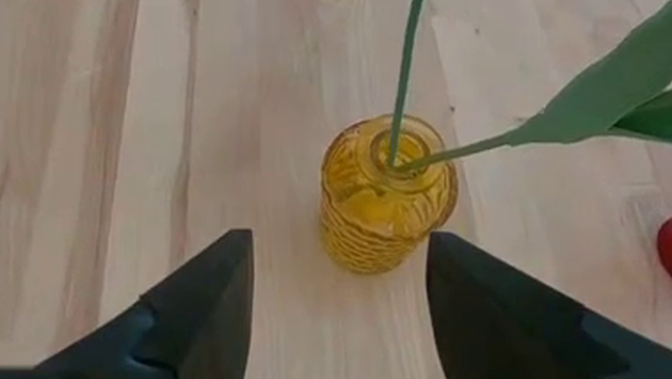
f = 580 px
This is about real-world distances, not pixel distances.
> Please give distance of the point at x=470, y=73 from the point at x=400, y=24.
69 millimeters.
> Is the point at x=400, y=24 nearer the camera than the point at x=212, y=269 is?
No.
> The point at x=381, y=56 to the point at x=212, y=269, how far?
380 millimeters.
> What depth would a depth sensor at the camera report for the point at x=381, y=56?
443 millimeters.
> What's the distance from my viewpoint to the point at x=310, y=266?
359 millimeters.
> Along the viewing direction, how far away is the point at x=130, y=260?
343 millimeters.
> How far away from the viewer does the point at x=73, y=89 sit?
391 millimeters.
> How far is the point at x=310, y=266 from the point at x=130, y=260?
109 millimeters.
